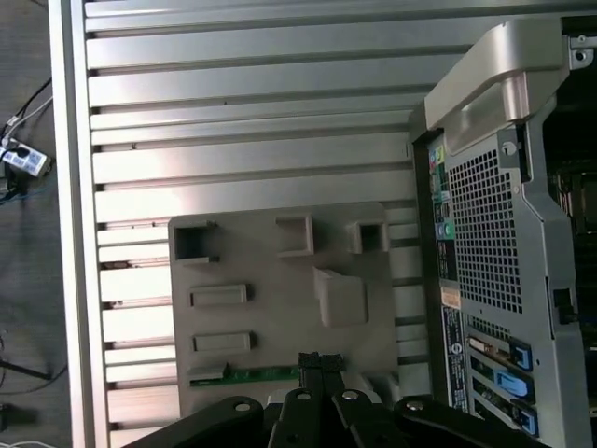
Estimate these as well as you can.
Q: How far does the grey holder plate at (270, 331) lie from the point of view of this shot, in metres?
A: I'd say 0.362 metres.
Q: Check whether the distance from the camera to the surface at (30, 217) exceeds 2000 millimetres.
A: no
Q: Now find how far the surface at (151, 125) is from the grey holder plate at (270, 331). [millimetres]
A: It comes to 241 millimetres.
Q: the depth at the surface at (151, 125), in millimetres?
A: Roughly 377 millimetres from the viewpoint.
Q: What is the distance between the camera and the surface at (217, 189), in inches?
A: It's about 14.7 inches away.
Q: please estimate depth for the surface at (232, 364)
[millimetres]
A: Maybe 359 millimetres.
